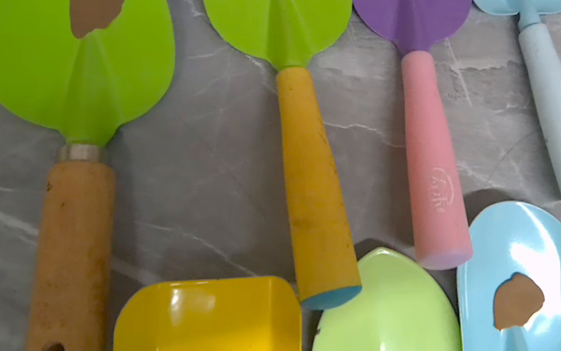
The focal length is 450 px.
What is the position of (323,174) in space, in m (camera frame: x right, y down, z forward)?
(0.019, -0.001, 0.196)

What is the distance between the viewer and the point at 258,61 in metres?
0.233

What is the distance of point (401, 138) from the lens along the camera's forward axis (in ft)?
0.741

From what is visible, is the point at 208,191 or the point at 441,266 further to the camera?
the point at 208,191

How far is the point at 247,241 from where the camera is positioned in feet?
0.717

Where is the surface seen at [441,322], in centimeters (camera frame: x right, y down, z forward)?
(7.6, 6.6, 20.6)

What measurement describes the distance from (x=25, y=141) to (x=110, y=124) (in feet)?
0.106

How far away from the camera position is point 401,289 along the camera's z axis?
208 mm

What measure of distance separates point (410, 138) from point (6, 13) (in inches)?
6.95

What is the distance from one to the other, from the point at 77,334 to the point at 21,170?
0.076 metres

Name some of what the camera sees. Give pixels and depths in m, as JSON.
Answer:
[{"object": "yellow trowel", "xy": [204, 331], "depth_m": 0.199}]

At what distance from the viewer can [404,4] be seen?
0.771 ft

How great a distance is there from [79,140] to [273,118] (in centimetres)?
7.8

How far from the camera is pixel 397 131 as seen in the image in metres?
0.226

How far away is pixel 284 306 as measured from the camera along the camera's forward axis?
0.645 feet

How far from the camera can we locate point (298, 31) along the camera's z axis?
23.2 cm
